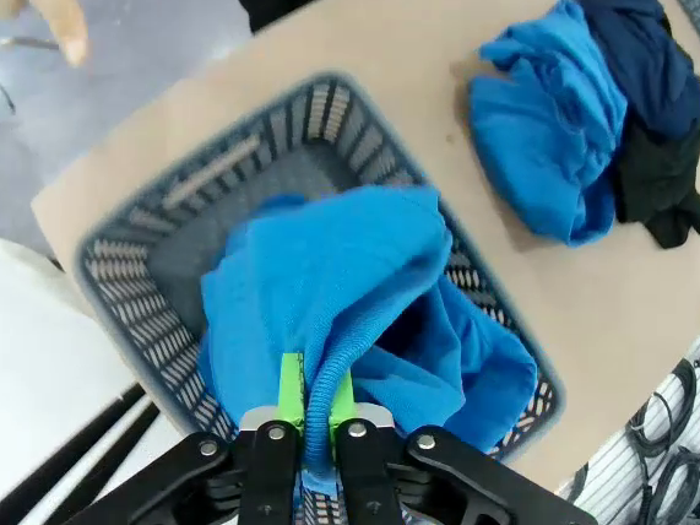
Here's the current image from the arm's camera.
(1) Check whether the spot at <249, 63> lies at a greater depth than the spot at <166, 404>.
Solution: Yes
(2) Range to the spot at <177, 286>? No need to be exact.
Solution: 0.37 meters
(3) Does the gap between the lens and the spot at <341, 191> exceed 0.28 meters?
Solution: Yes
(4) Depth reading at the spot at <547, 308>? No need to be exact.
Solution: 0.43 meters
(5) What is the depth value of the spot at <690, 324>? No need to be exact.
Solution: 0.46 meters
(6) Give me the direct distance from the spot at <547, 308> to the spot at <273, 206>. No need to be exact.
Solution: 0.29 meters
(7) Range to the spot at <273, 206>? No need to be exact.
Solution: 0.37 meters
(8) How far apart, point to point, are the spot at <690, 324> and the spot at <249, 63>? No need to be exact.
Solution: 0.61 meters
